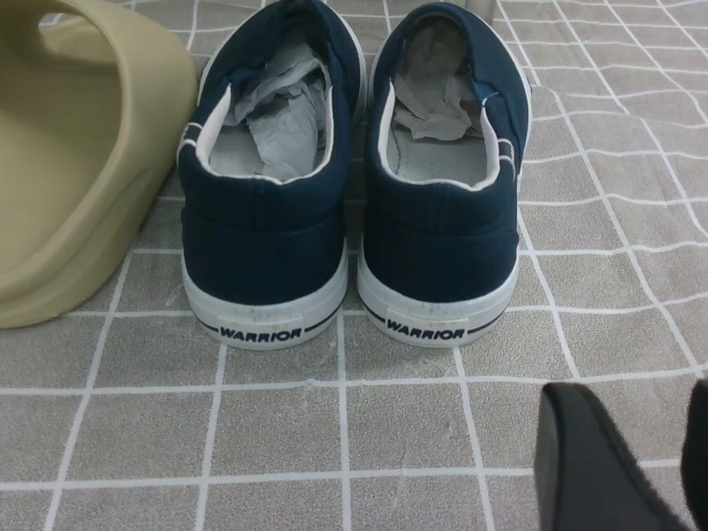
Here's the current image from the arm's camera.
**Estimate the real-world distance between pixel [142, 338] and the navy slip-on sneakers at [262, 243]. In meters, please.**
0.078 m

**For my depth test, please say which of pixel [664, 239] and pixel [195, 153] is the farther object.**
pixel [664, 239]

